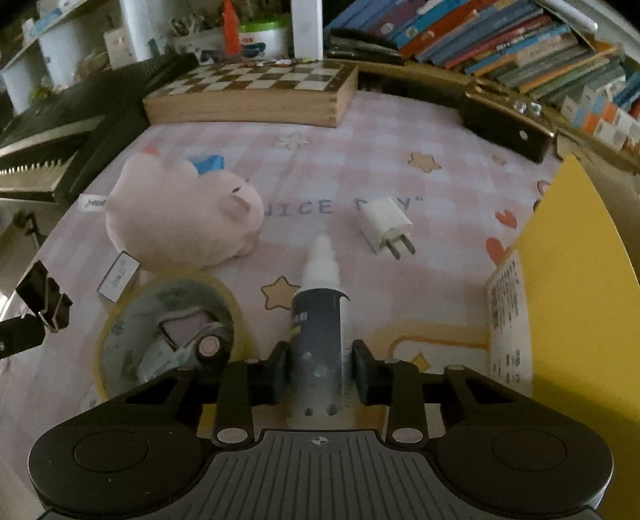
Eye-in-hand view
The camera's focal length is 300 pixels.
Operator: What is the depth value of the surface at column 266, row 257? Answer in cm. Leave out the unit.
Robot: 20.8
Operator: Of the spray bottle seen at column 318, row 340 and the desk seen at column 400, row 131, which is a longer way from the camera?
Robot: desk
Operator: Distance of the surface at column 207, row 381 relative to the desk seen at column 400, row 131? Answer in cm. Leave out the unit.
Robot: 32.9
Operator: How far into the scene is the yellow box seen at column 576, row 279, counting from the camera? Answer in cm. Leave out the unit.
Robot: 8.9
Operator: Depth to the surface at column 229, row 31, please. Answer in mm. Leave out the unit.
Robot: 345
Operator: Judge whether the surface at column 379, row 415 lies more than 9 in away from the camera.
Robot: No
